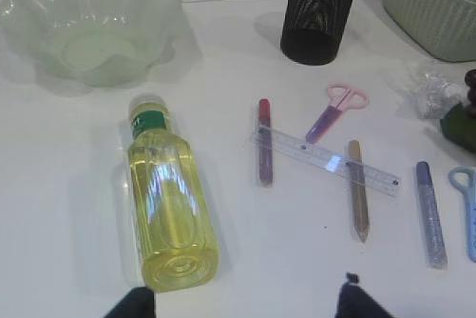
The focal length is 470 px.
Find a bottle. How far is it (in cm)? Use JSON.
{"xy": [178, 244], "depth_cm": 35.9}
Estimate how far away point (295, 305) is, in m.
0.391
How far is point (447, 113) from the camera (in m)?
0.551
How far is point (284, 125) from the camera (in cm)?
53.9
